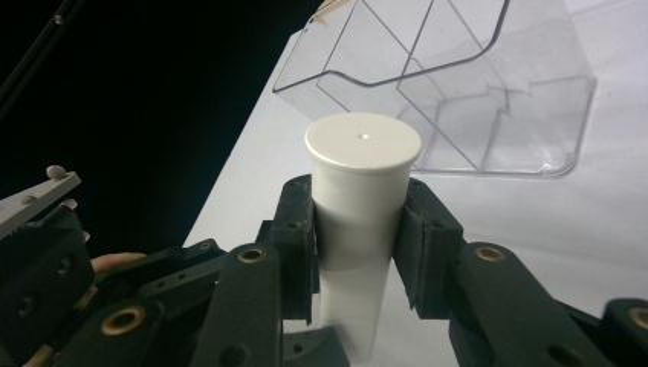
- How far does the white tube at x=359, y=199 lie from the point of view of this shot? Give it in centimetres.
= 7.6
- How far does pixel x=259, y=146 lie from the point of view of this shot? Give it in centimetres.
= 45.7
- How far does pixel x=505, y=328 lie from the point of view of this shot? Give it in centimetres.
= 5.2
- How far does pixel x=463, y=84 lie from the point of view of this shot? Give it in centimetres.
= 11.9
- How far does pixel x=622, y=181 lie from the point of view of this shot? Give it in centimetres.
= 13.6
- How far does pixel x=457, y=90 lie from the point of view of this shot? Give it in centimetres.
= 12.4
